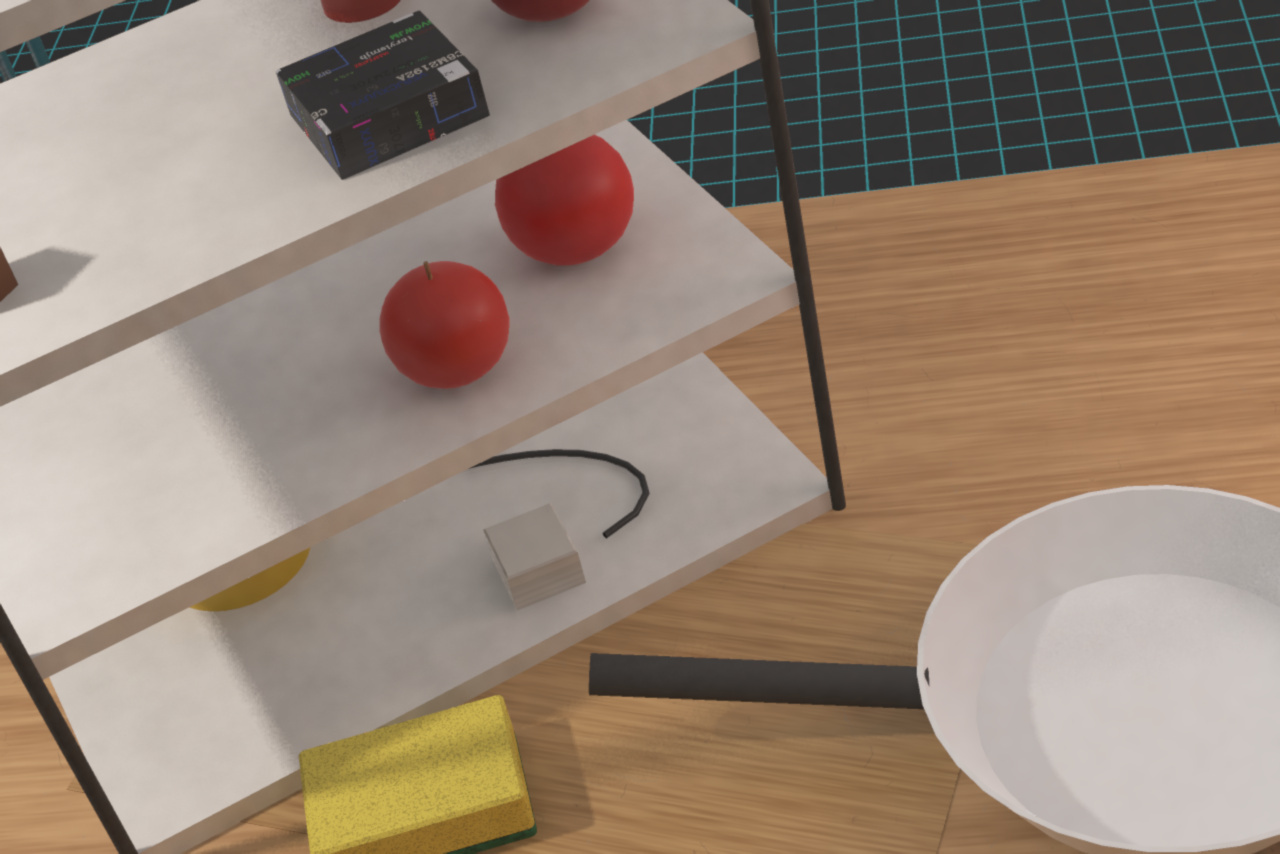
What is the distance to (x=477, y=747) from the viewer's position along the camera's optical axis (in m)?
1.09

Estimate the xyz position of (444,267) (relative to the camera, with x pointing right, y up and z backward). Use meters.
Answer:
(-0.100, 0.082, -1.078)

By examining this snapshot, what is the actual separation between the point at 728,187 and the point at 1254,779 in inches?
73.78

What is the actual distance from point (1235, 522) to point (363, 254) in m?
0.51

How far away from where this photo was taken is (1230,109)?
9.068 ft

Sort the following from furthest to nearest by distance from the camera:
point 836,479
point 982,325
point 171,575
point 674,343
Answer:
point 982,325
point 836,479
point 674,343
point 171,575

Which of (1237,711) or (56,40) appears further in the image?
(56,40)

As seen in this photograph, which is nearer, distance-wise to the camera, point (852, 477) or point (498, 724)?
point (498, 724)

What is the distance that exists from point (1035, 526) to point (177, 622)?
497 mm

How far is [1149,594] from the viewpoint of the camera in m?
1.13

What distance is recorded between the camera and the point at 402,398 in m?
1.10

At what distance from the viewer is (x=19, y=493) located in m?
1.10

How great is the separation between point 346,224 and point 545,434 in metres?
0.36

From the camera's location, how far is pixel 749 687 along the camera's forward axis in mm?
1065

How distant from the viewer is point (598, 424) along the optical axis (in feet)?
4.25

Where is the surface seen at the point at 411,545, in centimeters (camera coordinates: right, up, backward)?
(-13.5, -7.0, -124.6)

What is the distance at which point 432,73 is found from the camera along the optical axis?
985mm
